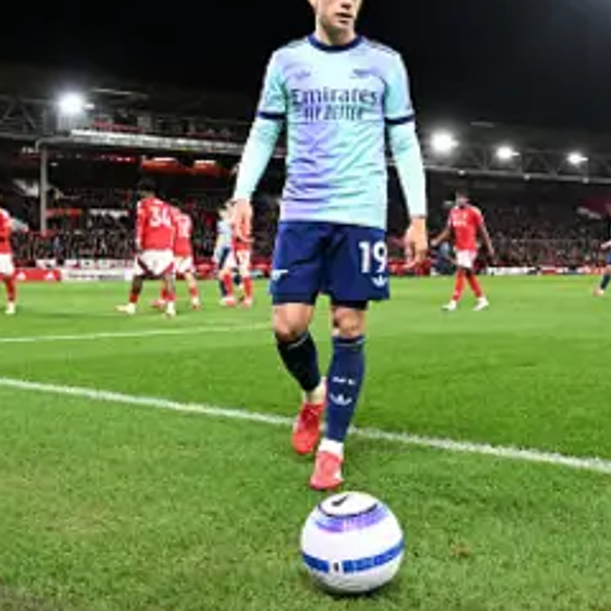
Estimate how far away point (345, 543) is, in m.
3.049
